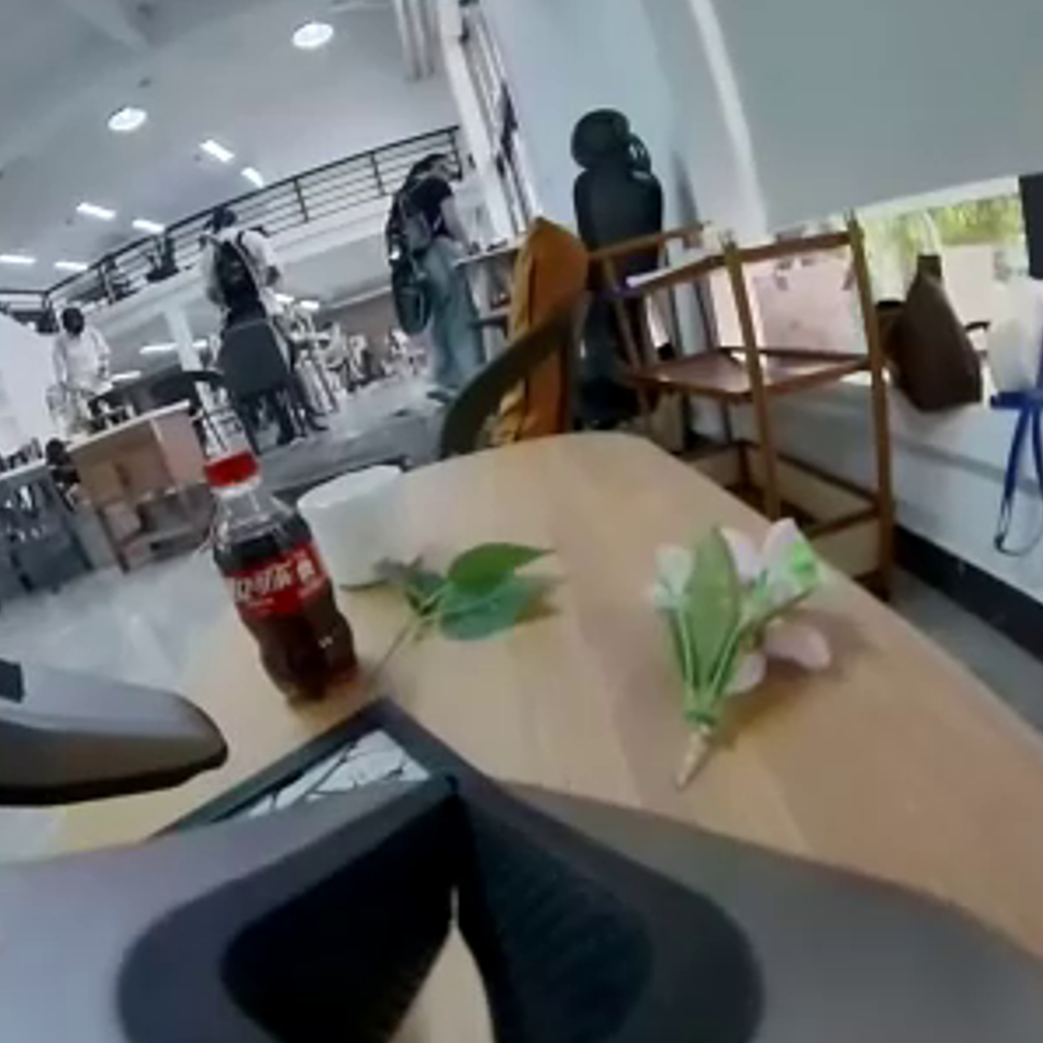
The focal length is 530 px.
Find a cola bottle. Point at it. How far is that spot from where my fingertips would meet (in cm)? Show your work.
Where the fingertips would meet: at (433, 770), depth ≈ 10.7 cm
Cola bottle: at (260, 544), depth ≈ 28.8 cm
Ahead = object depth − fingertip depth = 28.8 − 10.7 = 18.1 cm
Right of the fingertips ≈ -10.9 cm
Down from the fingertips ≈ -4.0 cm
Total distance = √(ahead² + right² + down²) = √(18.1² + (-10.9)² + (-4.0)²) = 21.5 cm
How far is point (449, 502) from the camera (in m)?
0.651
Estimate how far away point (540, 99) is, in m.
2.497
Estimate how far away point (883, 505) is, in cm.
81.6
